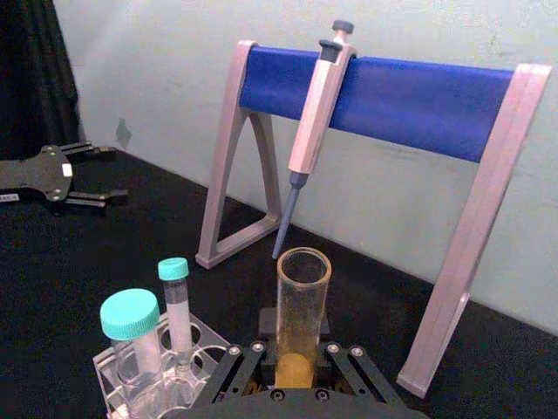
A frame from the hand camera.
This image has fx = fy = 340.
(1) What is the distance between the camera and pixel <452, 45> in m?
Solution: 0.354
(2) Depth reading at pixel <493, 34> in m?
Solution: 0.330
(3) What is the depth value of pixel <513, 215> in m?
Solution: 0.371
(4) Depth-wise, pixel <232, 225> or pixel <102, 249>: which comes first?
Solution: pixel <102, 249>
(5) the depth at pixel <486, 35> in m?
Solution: 0.333
